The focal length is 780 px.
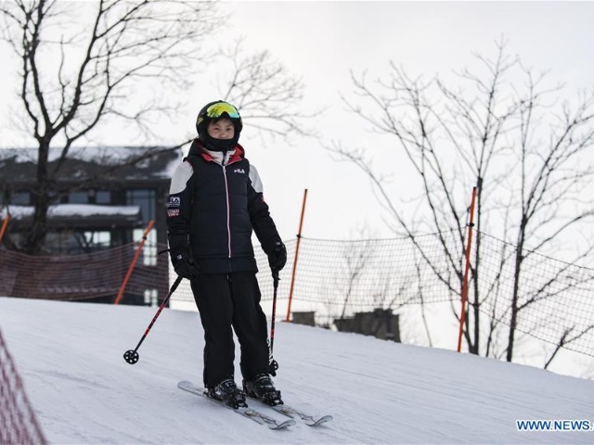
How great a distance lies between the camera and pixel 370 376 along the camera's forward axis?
5.99 meters

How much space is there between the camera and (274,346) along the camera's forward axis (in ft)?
23.6

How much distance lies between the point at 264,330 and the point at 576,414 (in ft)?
7.15

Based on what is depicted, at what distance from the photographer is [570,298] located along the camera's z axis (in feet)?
28.1

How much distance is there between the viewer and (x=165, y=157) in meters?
33.9

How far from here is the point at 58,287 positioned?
16.5 metres

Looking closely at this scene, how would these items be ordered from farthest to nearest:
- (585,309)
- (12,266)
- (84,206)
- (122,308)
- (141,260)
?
(84,206)
(141,260)
(12,266)
(122,308)
(585,309)

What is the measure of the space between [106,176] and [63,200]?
1496 cm

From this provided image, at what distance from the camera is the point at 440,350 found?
757 centimetres

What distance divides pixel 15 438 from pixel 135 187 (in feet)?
102

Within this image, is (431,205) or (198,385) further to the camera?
(431,205)

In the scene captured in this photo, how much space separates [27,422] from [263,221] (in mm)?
1921

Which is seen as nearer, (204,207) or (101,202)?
(204,207)

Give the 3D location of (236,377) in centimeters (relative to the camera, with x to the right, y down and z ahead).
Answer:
(-43, 110, 551)

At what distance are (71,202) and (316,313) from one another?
1160 cm

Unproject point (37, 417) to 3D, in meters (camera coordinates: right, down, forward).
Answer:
(-1.29, 0.97, 3.88)

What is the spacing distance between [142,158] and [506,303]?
9726 mm

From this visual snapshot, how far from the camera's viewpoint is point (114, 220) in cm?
3074

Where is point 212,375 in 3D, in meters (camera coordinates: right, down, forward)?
(-0.50, 0.89, 4.56)

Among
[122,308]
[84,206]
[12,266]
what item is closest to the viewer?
[122,308]

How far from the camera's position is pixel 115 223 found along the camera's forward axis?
3077cm

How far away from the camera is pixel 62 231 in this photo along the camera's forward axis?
28.6m

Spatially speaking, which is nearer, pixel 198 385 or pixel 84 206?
pixel 198 385
